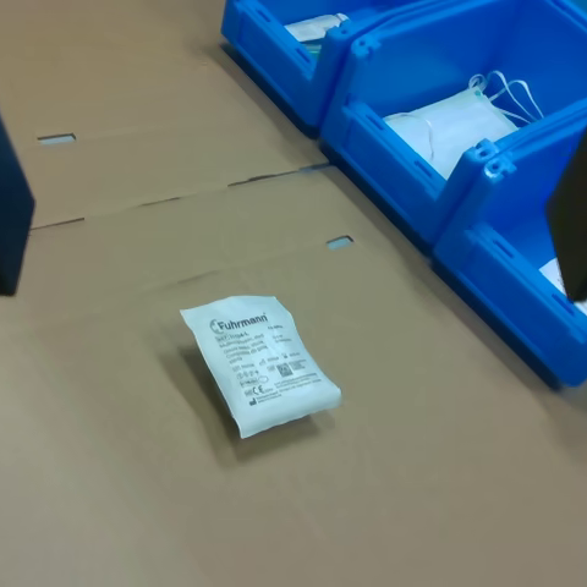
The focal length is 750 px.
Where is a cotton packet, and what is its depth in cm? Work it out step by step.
Position in the image: (261, 365)
Endpoints: (233, 296), (293, 420)
Apparent size = √((293 − 233)² + (420 − 296)²) = 138 px
Actual size ≈ 8.6 cm
Depth = focal length × actual size / apparent size = 750 × 8.6 / 138 = 46.7 cm
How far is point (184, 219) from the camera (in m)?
0.55
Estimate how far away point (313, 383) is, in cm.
44.1
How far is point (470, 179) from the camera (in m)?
0.55
